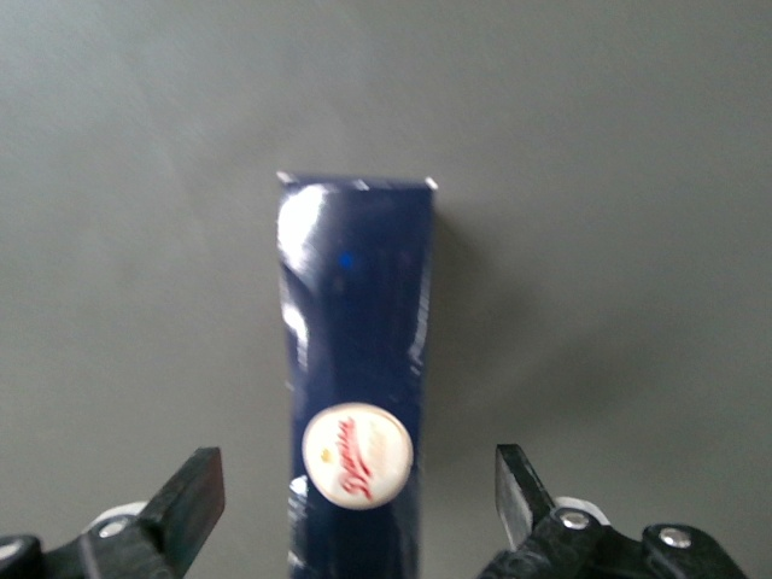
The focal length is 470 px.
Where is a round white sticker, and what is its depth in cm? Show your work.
Pixel: (356, 454)
Edge pixels: (303, 456), (411, 456)
Span in the image = 411 - 303 = 108 px
Real span: about 3.4 cm
Depth = focal length * real span / span in the image = 470 * 3.4 / 108 = 14.8 cm
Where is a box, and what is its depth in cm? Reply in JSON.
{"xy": [356, 361], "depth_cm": 14.6}
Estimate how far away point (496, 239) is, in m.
0.250
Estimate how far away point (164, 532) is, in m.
0.114
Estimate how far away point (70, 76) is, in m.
0.230
